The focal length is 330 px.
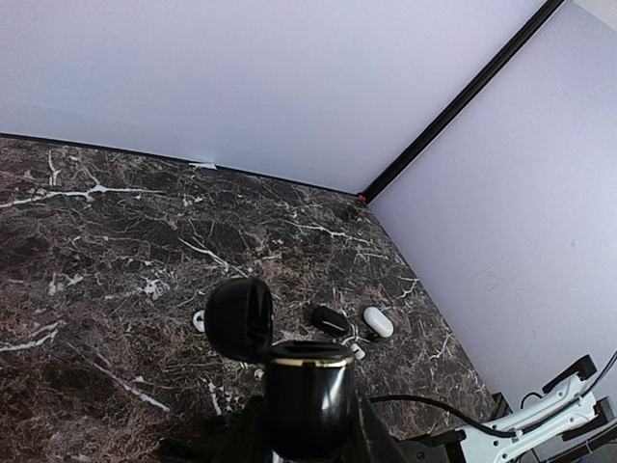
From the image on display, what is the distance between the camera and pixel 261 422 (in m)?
0.071

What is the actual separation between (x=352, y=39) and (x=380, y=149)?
0.396m

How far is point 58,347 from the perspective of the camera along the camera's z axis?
236 millimetres

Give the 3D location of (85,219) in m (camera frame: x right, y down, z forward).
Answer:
(-0.262, -0.017, 0.345)

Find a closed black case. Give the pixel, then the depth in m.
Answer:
[328,319], 0.480 m

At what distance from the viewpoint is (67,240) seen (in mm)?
311

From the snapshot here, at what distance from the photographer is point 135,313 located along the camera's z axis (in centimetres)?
31.7

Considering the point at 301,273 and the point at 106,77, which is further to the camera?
the point at 301,273

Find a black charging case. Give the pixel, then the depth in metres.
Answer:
(308, 391), 0.065 metres

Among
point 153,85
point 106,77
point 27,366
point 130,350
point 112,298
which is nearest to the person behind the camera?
point 27,366

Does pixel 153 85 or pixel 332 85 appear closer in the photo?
pixel 153 85

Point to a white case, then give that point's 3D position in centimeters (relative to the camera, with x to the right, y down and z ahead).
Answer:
(378,321), at (13.7, 15.6, 55.9)

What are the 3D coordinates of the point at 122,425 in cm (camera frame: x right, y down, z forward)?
(-15.8, 17.2, 23.1)

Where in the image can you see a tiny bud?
(357, 352)

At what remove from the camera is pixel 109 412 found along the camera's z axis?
0.758 feet

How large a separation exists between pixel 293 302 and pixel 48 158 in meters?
0.415

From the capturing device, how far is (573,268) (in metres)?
0.631

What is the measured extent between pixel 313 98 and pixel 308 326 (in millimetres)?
425

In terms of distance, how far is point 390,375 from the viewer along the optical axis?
512mm

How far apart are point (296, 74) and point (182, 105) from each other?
0.207 m

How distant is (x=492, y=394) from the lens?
0.722 meters
